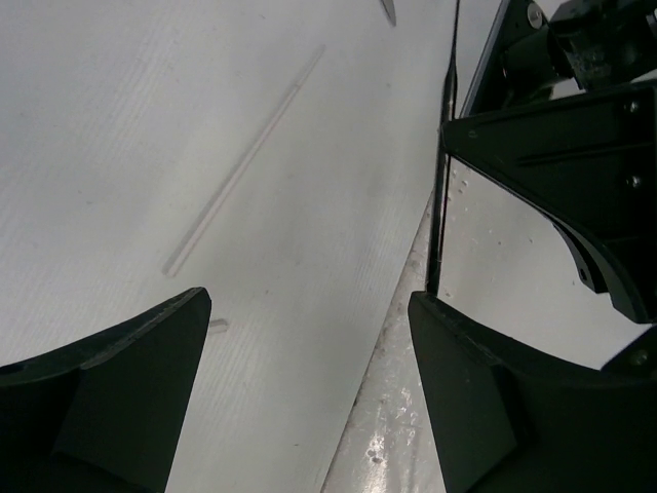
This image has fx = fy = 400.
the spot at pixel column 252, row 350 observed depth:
0.31 metres
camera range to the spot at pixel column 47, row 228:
0.25 metres
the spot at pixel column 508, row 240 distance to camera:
0.47 metres
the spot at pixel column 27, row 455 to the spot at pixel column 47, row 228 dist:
0.23 metres
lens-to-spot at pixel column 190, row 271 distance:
0.29 metres
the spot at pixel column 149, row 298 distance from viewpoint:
0.28 metres
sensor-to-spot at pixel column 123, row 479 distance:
0.09 metres
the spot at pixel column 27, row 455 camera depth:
0.06 metres
